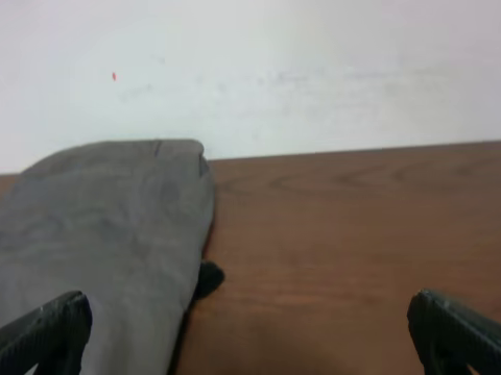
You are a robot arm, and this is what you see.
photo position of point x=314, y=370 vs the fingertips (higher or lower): Lower.
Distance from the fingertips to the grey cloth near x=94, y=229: 34.4 centimetres.
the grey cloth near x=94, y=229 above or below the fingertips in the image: Above.
